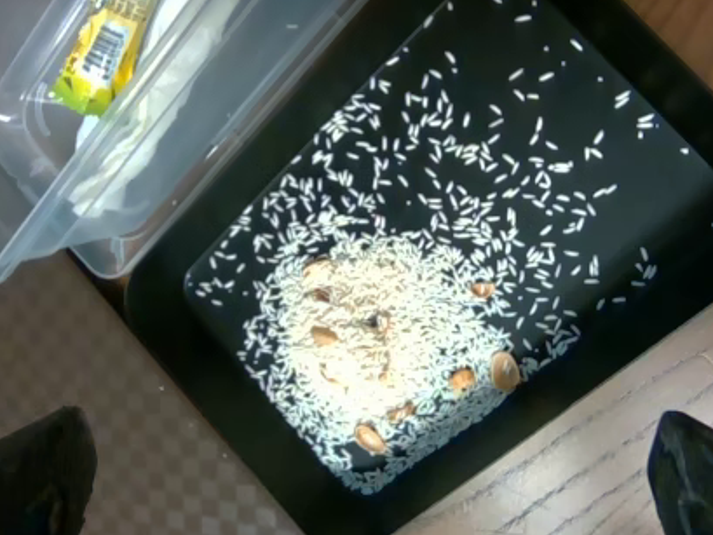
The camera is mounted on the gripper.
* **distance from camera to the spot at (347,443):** 31.6 cm
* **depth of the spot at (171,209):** 32.4 cm
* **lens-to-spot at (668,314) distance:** 24.8 cm
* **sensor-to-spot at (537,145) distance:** 26.3 cm
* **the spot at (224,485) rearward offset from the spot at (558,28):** 9.0 cm
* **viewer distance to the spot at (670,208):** 25.1 cm
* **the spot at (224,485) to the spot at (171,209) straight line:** 16.7 cm
